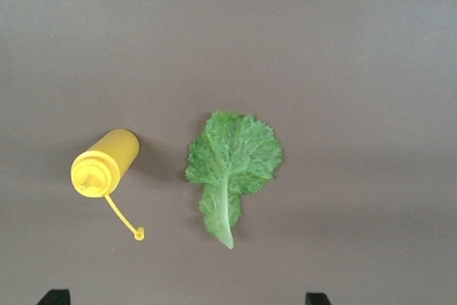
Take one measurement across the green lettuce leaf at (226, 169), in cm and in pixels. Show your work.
True span ≈ 13.9 cm
Endpoints: (202, 212), (255, 119)
Apparent span = sqrt((255 - 202)^2 + (212 - 119)^2) = 107 px
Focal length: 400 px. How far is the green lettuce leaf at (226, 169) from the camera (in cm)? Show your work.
Depth = focal length * true span / apparent span = 400 * 13.9 / 107 = 52.0 cm
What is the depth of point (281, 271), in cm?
56.8
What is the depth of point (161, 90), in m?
0.507
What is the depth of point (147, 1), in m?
0.481
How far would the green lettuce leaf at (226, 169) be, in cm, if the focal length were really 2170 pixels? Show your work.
Depth = focal length * true span / apparent span = 2170 * 13.9 / 107 = 281.9 cm
